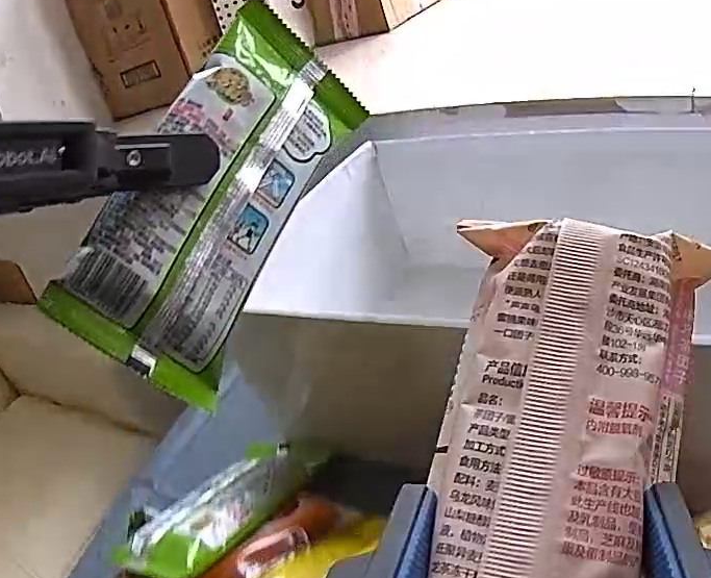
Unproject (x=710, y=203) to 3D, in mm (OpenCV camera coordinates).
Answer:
(230, -61, 373)

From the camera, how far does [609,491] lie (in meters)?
0.102

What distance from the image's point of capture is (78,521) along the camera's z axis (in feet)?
2.824

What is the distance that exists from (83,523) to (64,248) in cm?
42.3

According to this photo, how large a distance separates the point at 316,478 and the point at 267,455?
41mm

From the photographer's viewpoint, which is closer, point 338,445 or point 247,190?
point 247,190

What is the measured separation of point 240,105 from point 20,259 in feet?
3.498

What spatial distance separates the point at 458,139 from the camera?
0.457 metres

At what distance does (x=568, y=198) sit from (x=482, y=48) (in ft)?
0.865

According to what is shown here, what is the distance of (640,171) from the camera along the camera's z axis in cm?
39.0

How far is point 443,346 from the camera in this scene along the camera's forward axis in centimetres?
28.6

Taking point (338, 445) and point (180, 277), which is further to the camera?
point (338, 445)

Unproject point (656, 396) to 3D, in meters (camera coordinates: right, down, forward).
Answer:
(0.057, 0.020, 0.111)

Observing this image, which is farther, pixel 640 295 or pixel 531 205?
pixel 531 205

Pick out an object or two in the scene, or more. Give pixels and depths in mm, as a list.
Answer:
- long pink snack packet [556, 504]: 103 mm
- cream sofa [25, 410]: 1178 mm

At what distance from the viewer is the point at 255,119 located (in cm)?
25.1

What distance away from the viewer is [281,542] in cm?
32.9

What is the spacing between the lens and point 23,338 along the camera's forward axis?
1110 mm
